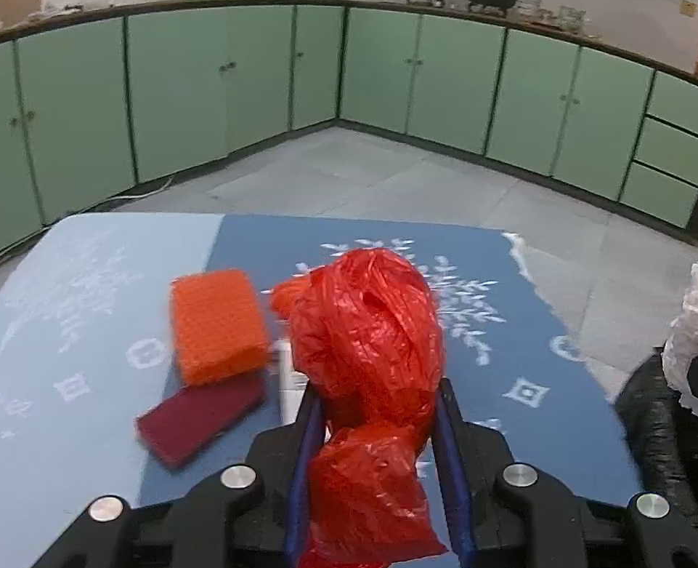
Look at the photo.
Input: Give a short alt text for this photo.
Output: Gripper holding a red plastic bag over a blue patterned cloth
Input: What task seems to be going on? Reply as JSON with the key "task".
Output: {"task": "picking up a red plastic bag from a table"}
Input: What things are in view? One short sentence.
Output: A red plastic bag, an orange sponge-like block, a dark red flat item, a blue patterned cloth, a black bag and green cabinets are in view.
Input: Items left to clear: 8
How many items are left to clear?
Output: 8 items
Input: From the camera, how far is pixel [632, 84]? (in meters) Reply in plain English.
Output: The camera sees pixel [632, 84] at a depth of 1.494m.
